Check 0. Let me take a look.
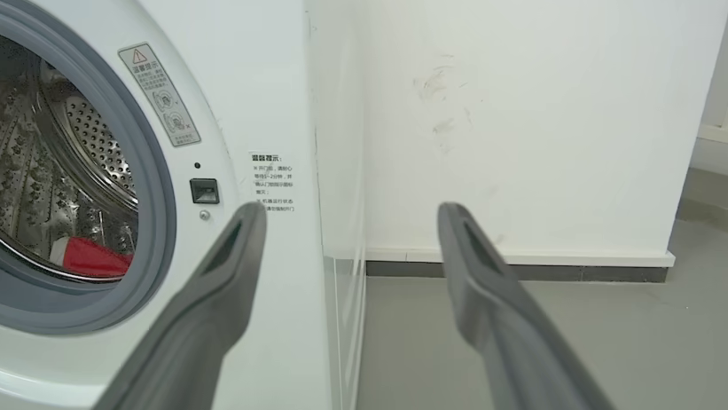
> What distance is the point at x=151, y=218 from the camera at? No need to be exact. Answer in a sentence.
The z-distance from the camera to the point at x=151, y=218 is 0.38 m.
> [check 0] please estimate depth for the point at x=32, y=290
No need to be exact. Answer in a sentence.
Measured from the camera, the point at x=32, y=290 is 0.49 m away.
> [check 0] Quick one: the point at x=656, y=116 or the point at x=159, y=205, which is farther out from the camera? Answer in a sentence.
Out of the point at x=159, y=205 and the point at x=656, y=116, the one further from the camera is the point at x=656, y=116.
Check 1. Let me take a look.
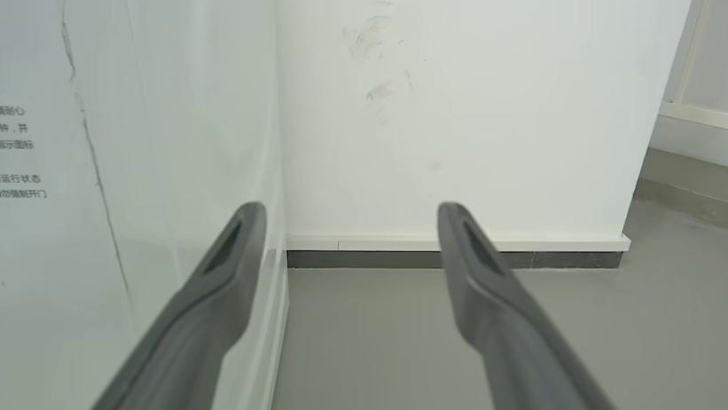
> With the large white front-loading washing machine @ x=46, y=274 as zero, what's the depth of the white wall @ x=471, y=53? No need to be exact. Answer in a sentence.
From the viewpoint, the white wall @ x=471, y=53 is farther than the large white front-loading washing machine @ x=46, y=274 by approximately 0.57 m.
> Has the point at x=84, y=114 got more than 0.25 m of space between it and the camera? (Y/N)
N
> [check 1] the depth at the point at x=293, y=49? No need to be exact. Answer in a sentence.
From the lens, the point at x=293, y=49 is about 0.74 m away.
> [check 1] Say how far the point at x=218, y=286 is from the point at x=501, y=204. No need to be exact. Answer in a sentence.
A string stretched from the point at x=218, y=286 to the point at x=501, y=204 would measure 0.85 m.
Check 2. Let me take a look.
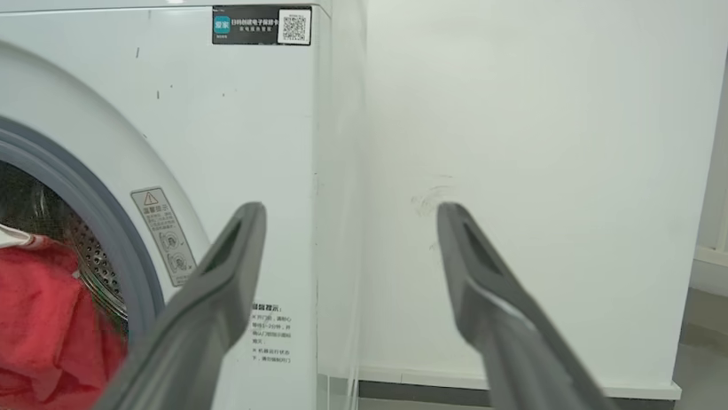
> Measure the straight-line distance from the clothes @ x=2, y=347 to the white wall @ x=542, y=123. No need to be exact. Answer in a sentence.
The distance separating the clothes @ x=2, y=347 and the white wall @ x=542, y=123 is roughly 0.89 m.
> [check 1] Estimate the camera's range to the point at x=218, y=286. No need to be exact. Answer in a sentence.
The distance between the lens and the point at x=218, y=286 is 0.08 m.
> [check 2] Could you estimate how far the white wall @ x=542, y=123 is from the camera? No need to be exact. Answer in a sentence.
From where the picture was taken, the white wall @ x=542, y=123 is about 0.89 m away.
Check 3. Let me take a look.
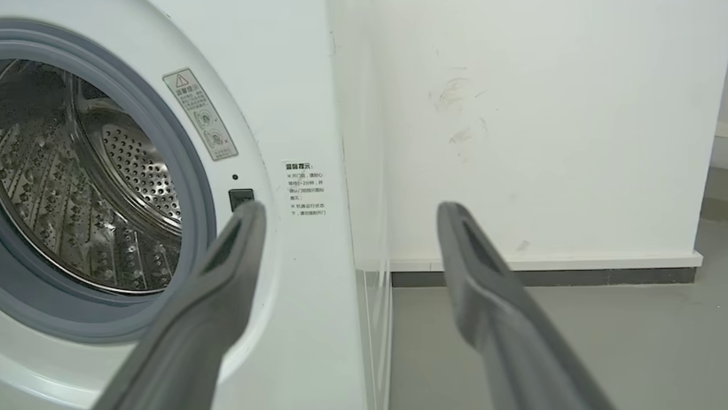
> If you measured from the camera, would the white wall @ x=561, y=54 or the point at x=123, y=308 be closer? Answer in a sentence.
Comparing the white wall @ x=561, y=54 with the point at x=123, y=308, the nearer to the camera is the point at x=123, y=308.
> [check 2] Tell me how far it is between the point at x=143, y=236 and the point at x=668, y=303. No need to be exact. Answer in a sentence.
The point at x=143, y=236 and the point at x=668, y=303 are 1.03 m apart.
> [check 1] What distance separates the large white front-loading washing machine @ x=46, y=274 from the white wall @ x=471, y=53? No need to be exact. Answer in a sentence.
The Euclidean distance from the large white front-loading washing machine @ x=46, y=274 to the white wall @ x=471, y=53 measures 0.71 m.
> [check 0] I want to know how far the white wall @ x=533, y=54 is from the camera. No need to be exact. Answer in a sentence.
The range from the camera to the white wall @ x=533, y=54 is 0.87 m.
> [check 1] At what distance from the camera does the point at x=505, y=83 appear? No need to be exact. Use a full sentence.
The distance from the camera to the point at x=505, y=83 comes out to 0.78 m.
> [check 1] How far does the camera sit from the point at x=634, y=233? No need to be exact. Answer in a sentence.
The camera sees the point at x=634, y=233 at a depth of 1.10 m.
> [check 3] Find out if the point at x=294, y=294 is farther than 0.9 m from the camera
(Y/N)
N
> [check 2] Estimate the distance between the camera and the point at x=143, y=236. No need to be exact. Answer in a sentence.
In camera coordinates, the point at x=143, y=236 has a depth of 0.34 m.
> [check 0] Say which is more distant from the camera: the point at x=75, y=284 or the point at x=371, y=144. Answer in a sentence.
Checking the point at x=75, y=284 against the point at x=371, y=144, the farther from the camera turns out to be the point at x=371, y=144.
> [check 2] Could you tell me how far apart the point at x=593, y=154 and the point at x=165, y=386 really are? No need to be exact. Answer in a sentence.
The Euclidean distance from the point at x=593, y=154 to the point at x=165, y=386 measures 0.97 m.
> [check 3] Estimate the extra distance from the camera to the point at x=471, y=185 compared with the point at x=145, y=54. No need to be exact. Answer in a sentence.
From the viewpoint, the point at x=471, y=185 is farther than the point at x=145, y=54 by approximately 0.65 m.
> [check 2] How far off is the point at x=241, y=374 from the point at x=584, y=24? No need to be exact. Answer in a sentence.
A straight line from the point at x=584, y=24 to the point at x=241, y=374 would be 0.86 m long.
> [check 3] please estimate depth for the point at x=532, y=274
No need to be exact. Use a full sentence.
The distance from the camera to the point at x=532, y=274 comes out to 1.06 m.
